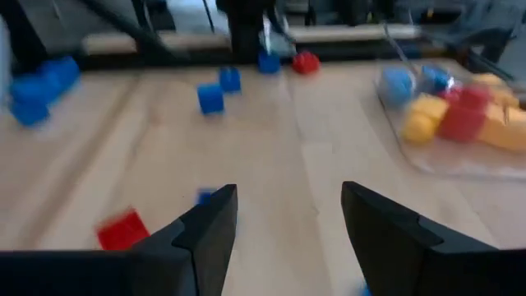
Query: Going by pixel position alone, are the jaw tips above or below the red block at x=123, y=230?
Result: Above.
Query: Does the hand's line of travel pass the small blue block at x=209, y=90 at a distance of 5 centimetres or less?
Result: No.
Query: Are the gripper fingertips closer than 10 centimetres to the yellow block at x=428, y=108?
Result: No.
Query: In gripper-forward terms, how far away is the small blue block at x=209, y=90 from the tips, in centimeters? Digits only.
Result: 25.3
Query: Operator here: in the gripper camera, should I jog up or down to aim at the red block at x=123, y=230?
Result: down
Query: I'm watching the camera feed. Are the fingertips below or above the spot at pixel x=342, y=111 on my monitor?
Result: Below.
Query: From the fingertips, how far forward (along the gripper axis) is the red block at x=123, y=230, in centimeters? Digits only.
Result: 7.4
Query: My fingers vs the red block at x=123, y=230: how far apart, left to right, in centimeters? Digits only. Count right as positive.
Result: -11.9
